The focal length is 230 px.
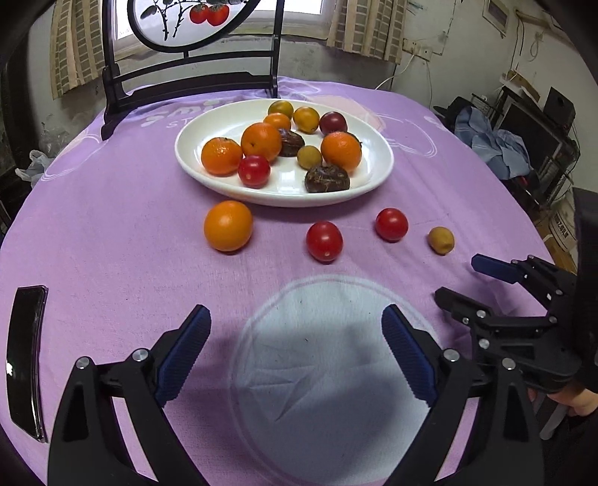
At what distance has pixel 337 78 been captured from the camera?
88.4 cm

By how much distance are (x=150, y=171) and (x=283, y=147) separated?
165mm

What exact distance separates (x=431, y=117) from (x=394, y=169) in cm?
36.2

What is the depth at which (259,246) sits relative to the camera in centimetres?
18.3

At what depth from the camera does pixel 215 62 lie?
28.56 inches

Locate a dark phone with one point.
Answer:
(26, 359)

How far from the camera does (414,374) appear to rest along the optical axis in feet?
0.238

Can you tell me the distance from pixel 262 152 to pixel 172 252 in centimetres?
12.8

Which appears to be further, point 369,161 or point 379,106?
point 379,106

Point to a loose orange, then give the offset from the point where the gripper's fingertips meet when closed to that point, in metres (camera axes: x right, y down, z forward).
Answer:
[228,225], offset (-0.047, -0.050, 0.026)

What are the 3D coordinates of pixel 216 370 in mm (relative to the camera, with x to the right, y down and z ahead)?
(-50, 78, 123)

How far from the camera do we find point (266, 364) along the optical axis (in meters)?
0.130

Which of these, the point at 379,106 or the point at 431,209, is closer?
the point at 431,209

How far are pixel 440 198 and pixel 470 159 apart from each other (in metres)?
0.233

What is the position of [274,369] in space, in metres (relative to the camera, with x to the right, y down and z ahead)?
(-0.013, 0.077, 0.129)

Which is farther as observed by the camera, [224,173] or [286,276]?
[224,173]

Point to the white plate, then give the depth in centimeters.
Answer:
[378,176], 21.0 centimeters

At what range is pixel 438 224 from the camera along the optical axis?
8.85 inches

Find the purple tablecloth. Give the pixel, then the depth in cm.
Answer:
(112,262), 15.5 cm

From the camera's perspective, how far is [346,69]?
2.761ft

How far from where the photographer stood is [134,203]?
196 millimetres
